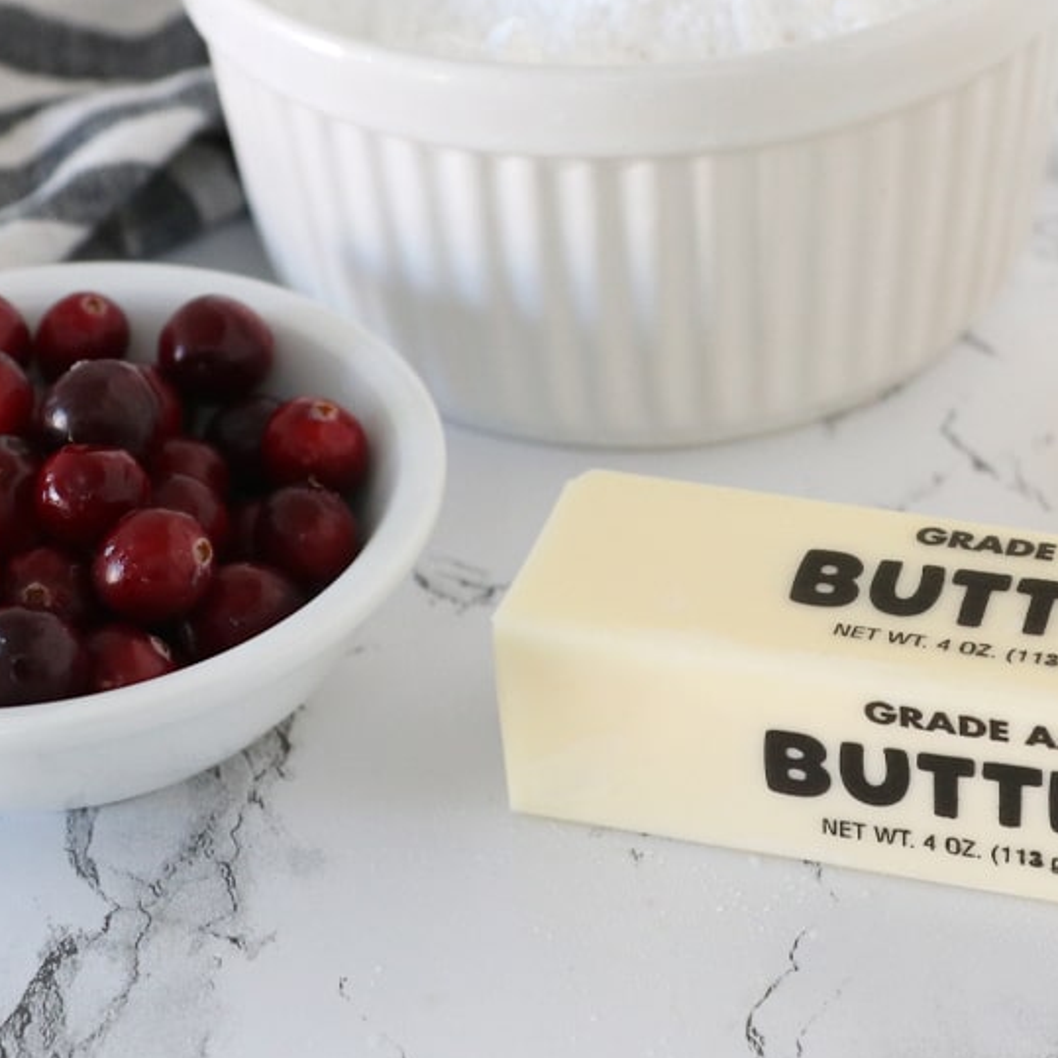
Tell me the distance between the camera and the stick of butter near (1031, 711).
In this image, the depth of the stick of butter near (1031, 711) is roughly 389 millimetres.
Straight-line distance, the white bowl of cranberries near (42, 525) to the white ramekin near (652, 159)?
The white bowl of cranberries near (42, 525) and the white ramekin near (652, 159) are 86 millimetres apart.
